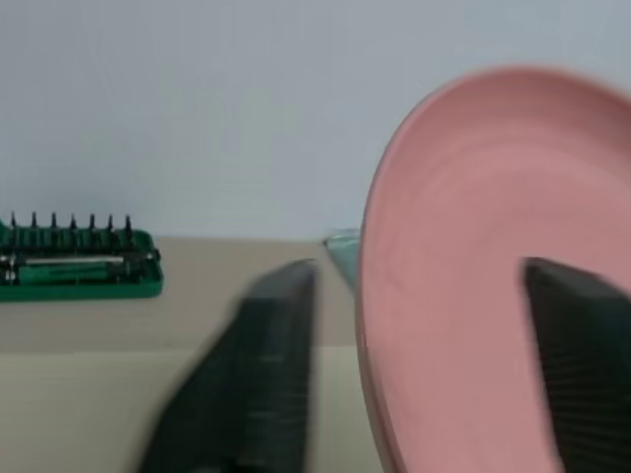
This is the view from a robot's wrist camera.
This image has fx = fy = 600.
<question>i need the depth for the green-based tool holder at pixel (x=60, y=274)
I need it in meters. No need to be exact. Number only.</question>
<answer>0.51</answer>
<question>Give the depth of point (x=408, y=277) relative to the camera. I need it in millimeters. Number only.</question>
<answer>152</answer>
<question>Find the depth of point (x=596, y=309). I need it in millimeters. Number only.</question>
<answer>76</answer>
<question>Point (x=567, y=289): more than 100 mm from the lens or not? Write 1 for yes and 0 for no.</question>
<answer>0</answer>
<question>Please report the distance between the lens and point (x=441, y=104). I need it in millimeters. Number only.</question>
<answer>175</answer>
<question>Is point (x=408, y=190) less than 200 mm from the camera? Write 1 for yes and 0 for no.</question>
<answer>1</answer>
